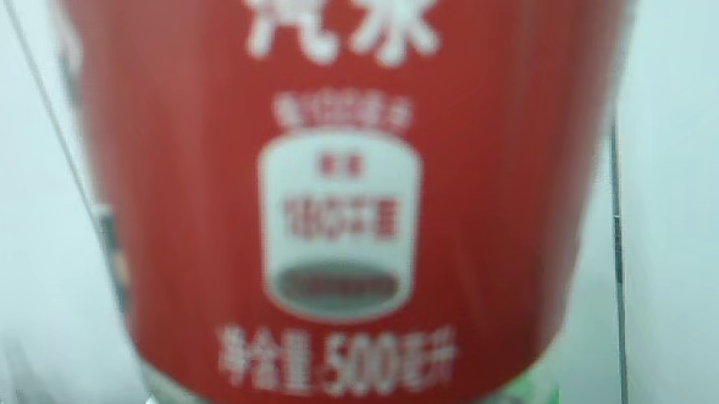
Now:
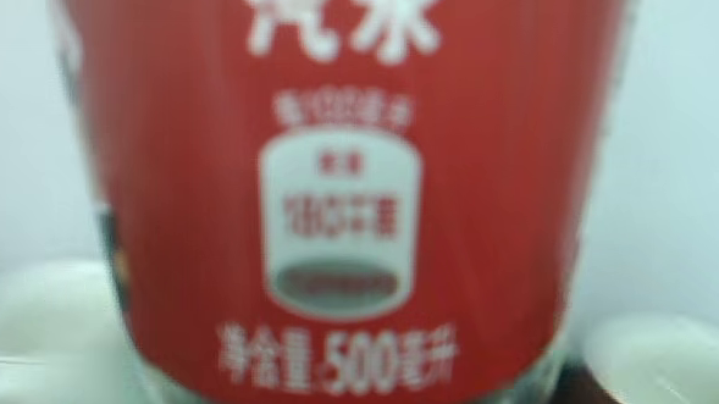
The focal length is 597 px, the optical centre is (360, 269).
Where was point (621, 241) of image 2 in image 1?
out of view
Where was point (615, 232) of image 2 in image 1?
out of view
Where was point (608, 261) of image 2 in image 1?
out of view
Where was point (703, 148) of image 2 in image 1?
out of view
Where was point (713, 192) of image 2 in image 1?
out of view
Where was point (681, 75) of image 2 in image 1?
out of view
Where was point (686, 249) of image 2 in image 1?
out of view
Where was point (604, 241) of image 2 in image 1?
out of view
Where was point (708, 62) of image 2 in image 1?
out of view
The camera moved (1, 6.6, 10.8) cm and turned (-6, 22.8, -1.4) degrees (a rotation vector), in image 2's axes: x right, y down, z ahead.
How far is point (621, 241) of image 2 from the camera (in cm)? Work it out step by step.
In image 1: out of view, so can't triangulate
Depth ~ 41.4 cm
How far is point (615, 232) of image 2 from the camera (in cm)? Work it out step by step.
In image 1: out of view, so can't triangulate
Depth ~ 41.1 cm
